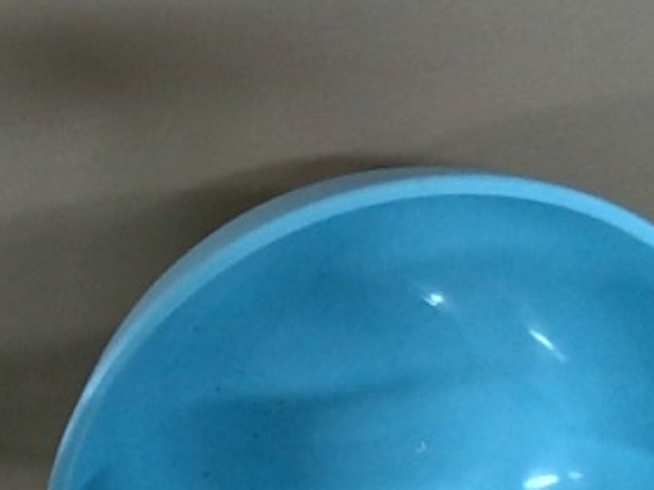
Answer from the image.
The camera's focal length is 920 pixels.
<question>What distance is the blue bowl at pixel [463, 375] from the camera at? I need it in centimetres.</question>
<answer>21 centimetres</answer>
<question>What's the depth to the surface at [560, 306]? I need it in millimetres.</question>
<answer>192 millimetres</answer>
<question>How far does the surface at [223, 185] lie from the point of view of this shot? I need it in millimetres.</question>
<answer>193 millimetres</answer>
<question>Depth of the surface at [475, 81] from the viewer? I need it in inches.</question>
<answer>8 inches</answer>
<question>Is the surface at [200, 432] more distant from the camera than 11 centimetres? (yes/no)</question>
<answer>yes</answer>
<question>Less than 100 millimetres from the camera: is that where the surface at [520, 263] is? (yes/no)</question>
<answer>no</answer>
